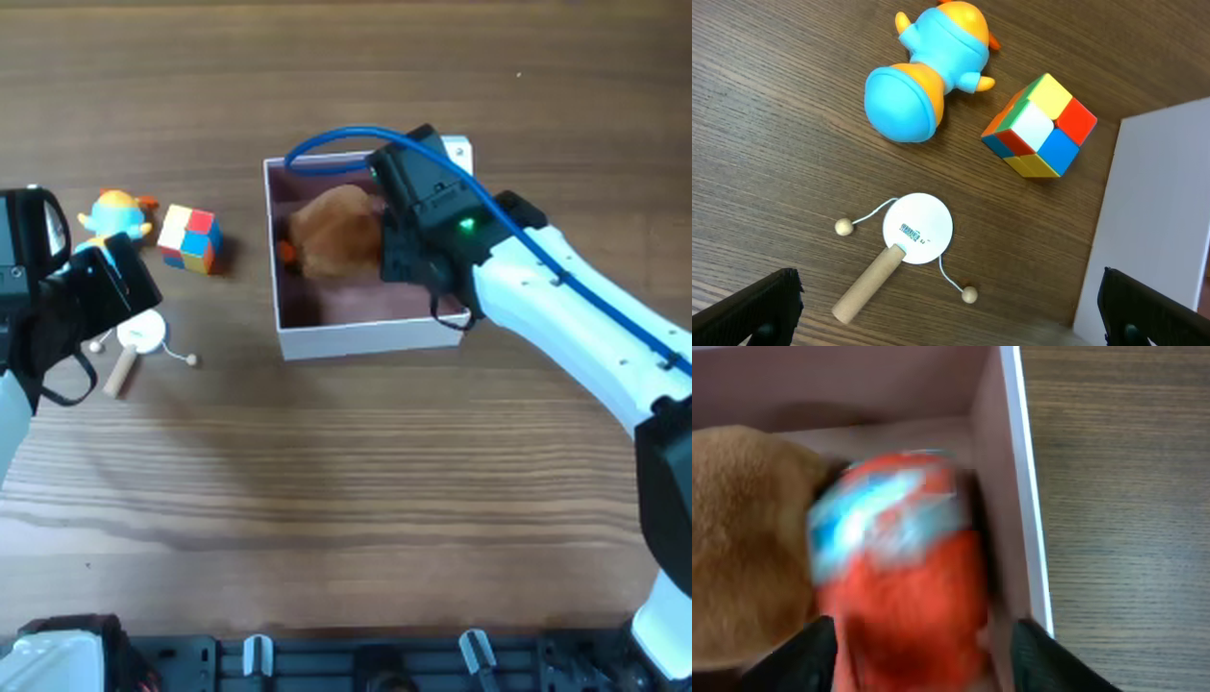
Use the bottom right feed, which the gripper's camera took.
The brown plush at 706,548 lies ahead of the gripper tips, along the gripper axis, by 1.8 centimeters.
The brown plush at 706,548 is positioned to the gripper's left.
